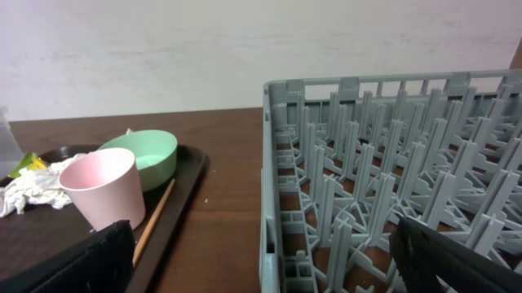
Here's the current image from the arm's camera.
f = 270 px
> Tell me, which is farther from the gripper's fingertips: the pink cup or the mint green bowl located at (152, 143)?
[A] the pink cup
[B] the mint green bowl
B
> To avoid a collision with the black tray located at (38, 232), should the gripper sidestep left or right?
[A] left
[B] right
B
> If the gripper travels 12 centimetres the way it's pointing, do its fingertips stop short of the point level with the black tray located at (38, 232)?
[A] Yes
[B] No
A
> From the black tray located at (38, 232), which vertical direction in the image leads to the mint green bowl located at (152, 143)? Choose up or down.
[A] up
[B] down
A
